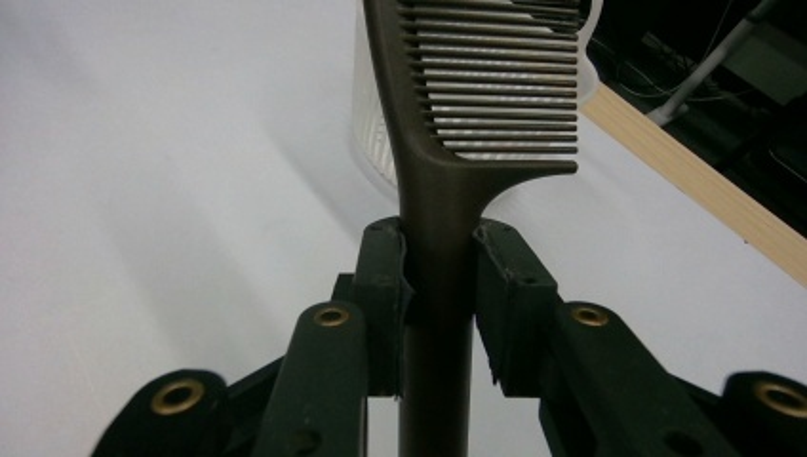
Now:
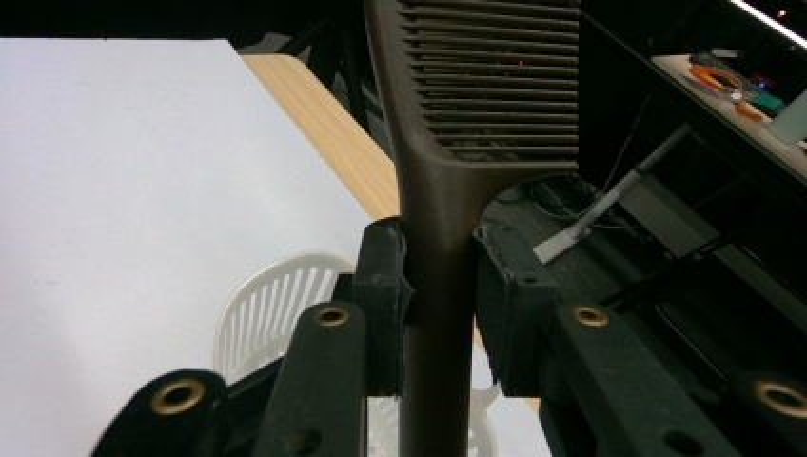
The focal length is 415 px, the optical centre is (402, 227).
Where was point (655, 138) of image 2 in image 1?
out of view
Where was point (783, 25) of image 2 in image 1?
out of view
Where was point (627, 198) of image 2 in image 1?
[733, 59]
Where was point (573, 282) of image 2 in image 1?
hidden
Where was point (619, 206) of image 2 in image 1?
[723, 70]
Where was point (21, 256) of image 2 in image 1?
[190, 33]
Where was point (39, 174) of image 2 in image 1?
out of view
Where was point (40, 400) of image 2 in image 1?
[229, 113]
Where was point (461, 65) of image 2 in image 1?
moved
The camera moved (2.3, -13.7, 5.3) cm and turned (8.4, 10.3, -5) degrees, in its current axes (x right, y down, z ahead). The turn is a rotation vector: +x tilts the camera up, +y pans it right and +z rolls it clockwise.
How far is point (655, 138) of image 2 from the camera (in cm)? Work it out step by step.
Match in image 1: out of view, so can't triangulate
Depth ≈ 135.5 cm
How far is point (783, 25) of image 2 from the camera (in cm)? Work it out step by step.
Match in image 1: out of view, so can't triangulate
Depth ≈ 110.5 cm
